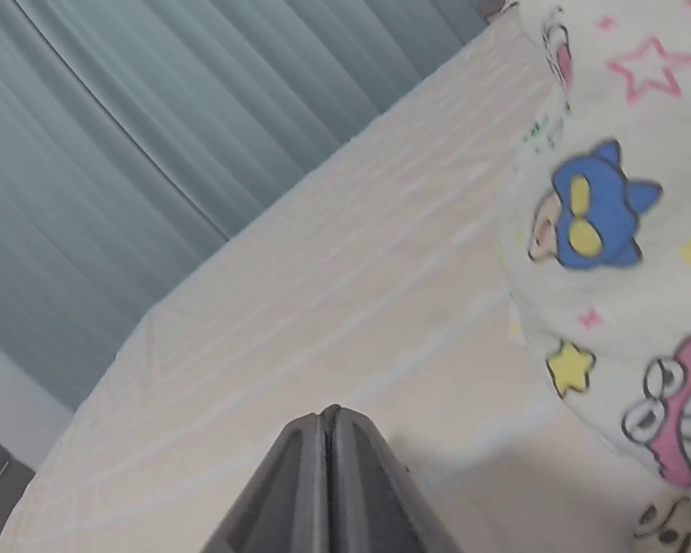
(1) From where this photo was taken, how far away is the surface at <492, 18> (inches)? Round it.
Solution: 43 inches
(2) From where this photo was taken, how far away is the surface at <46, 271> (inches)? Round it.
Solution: 58 inches
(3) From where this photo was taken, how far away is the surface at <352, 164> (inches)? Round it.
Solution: 29 inches
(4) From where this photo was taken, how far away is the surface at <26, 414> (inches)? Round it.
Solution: 65 inches
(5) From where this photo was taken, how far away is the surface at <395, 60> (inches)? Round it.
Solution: 46 inches
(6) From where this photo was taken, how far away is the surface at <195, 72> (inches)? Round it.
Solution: 45 inches
